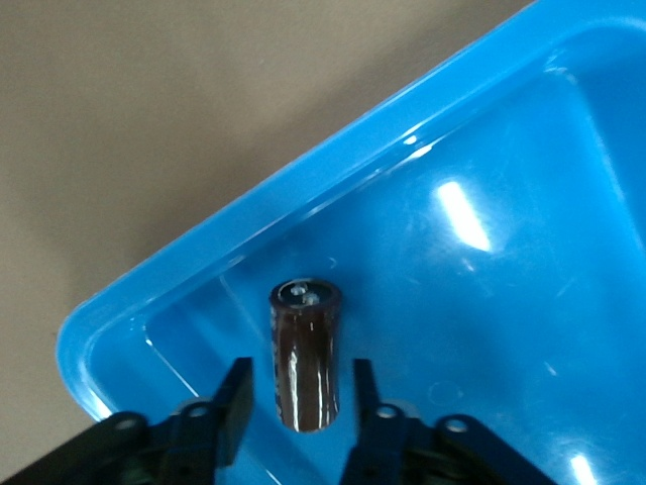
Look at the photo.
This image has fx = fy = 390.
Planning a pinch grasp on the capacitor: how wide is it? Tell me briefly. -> The width of the capacitor is 2.5 centimetres.
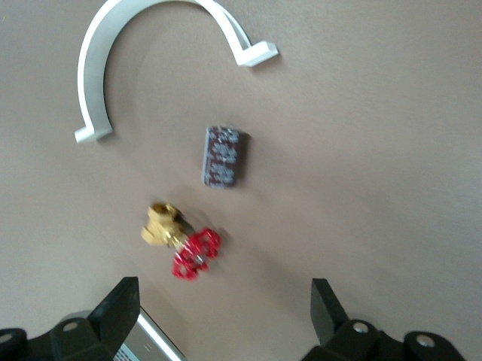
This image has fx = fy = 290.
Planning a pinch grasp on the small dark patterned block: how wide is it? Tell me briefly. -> The width of the small dark patterned block is 2.7 centimetres.
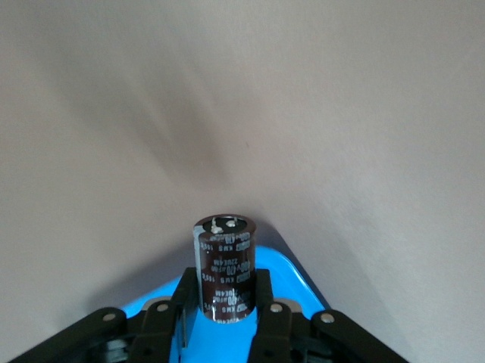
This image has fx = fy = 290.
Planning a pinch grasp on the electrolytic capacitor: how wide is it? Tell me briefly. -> The width of the electrolytic capacitor is 2.8 centimetres.
